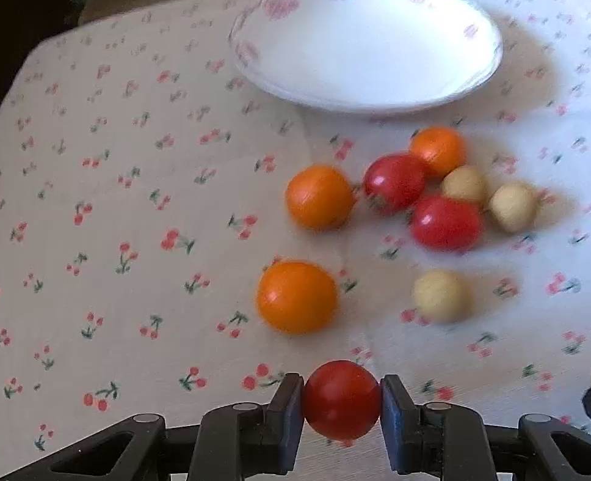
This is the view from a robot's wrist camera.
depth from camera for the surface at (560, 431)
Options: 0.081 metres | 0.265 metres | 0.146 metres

0.081 metres

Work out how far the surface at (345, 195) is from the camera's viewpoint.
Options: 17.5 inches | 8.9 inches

8.9 inches

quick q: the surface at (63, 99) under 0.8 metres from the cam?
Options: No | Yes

Yes

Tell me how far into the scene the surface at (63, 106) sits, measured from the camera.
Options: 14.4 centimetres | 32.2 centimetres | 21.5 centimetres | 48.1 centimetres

32.2 centimetres

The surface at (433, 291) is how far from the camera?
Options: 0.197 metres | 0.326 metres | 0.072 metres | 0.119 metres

0.197 metres

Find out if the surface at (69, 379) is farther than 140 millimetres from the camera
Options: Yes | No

Yes

